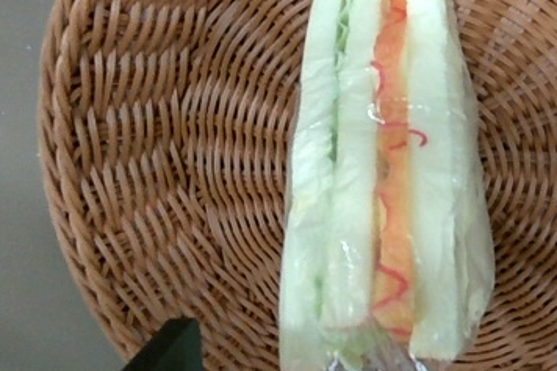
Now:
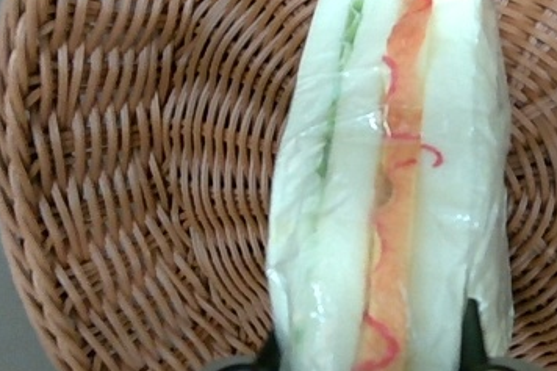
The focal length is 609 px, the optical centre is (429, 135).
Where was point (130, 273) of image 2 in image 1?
[156, 242]
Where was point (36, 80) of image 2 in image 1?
[77, 80]
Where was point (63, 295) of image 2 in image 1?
[101, 259]
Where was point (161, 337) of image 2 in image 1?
[183, 296]
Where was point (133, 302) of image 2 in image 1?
[159, 267]
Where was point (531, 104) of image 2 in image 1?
[490, 97]
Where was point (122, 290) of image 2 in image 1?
[150, 256]
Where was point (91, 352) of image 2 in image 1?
[125, 308]
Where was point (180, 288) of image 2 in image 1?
[198, 256]
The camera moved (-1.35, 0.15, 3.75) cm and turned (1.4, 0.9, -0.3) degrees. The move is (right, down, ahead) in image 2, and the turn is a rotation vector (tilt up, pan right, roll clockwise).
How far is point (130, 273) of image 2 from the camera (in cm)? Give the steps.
In image 1: (156, 242)
Lens distortion: small
With the camera's turn undone = (156, 242) rotated by (-1.4, -0.9, 0.3) degrees = (143, 257)
Disparity in y = 257 - 273 = -16 px
Pixels from centre = 257 - 135 = 122 px
Depth = (focal length × move down - pixels from centre × move ahead) / disparity = (609 × 0.15 - 122 × 3.75) / (-16) = (91.35 - 457.5) / (-16) = -366.15 / (-16) = 22.9 cm
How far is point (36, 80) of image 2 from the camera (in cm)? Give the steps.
In image 1: (77, 80)
Lens distortion: small
With the camera's turn undone = (77, 80) rotated by (-1.4, -0.9, 0.3) degrees = (65, 93)
Disparity in x = 65 - 36 = 29 px
Pixels from centre = 65 - 429 = -364 px
Depth = (focal length × move right - pixels from centre × move ahead) / disparity = (609 × (-1.35) - (-364) × 3.75) / 29 = (-822.15 - (-1365)) / 29 = 542.85 / 29 = 18.7 cm
